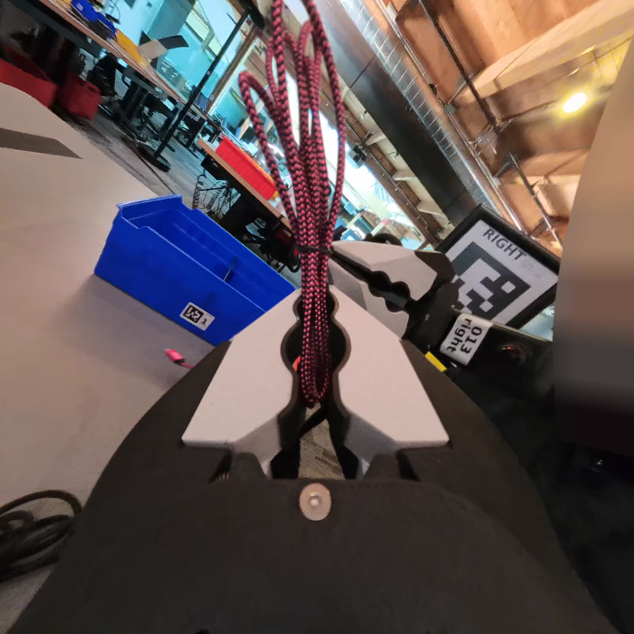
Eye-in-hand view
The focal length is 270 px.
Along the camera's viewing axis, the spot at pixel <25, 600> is 15 centimeters out.
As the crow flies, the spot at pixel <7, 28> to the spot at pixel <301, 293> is 372 centimeters.
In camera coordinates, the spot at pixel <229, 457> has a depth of 6 centimeters.
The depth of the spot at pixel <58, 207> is 39 centimeters.
